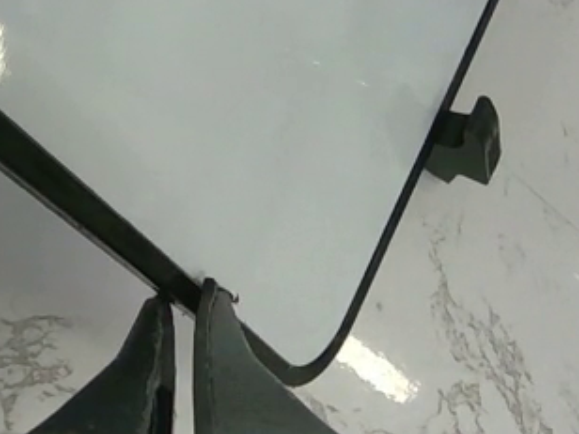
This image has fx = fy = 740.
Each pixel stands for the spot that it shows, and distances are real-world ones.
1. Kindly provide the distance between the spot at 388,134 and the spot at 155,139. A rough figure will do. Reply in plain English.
Close to 0.10 metres.
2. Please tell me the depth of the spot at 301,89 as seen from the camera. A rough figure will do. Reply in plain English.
Close to 0.17 metres.
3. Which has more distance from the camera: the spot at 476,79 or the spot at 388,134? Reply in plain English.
I think the spot at 476,79.
